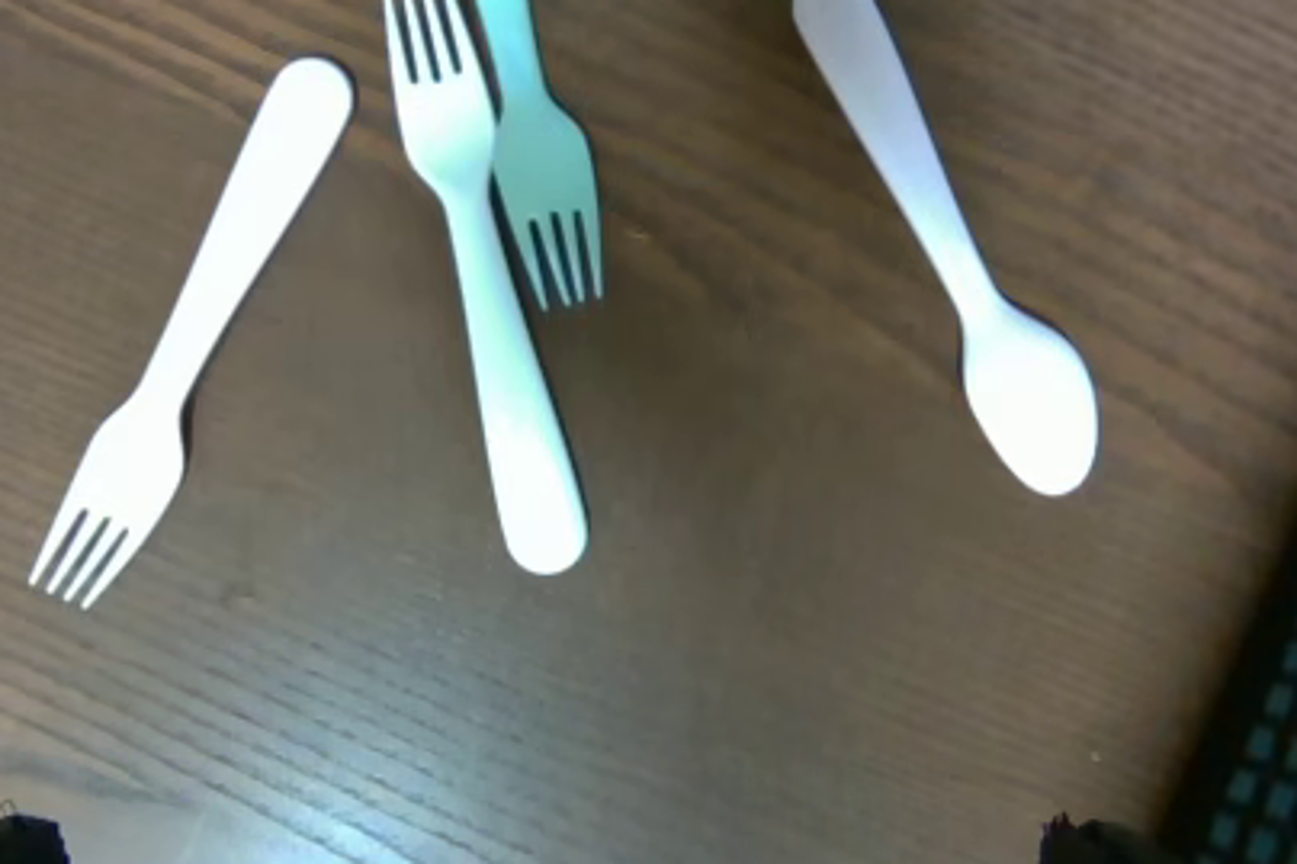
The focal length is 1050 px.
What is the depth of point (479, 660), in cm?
28.7
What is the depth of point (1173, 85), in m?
0.292
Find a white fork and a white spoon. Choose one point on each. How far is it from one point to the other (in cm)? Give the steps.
White fork: pixel (123, 489), depth: about 28.4 cm
White spoon: pixel (1022, 364), depth: about 28.6 cm
Difference across the image: about 24.9 cm
Depth difference = 28.6 - 28.4 = 0.2 cm
Distance = sqrt(difference across the image^2 + depth difference^2) = sqrt(24.9^2 + 0.2^2) = 24.9 cm
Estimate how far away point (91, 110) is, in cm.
28.7
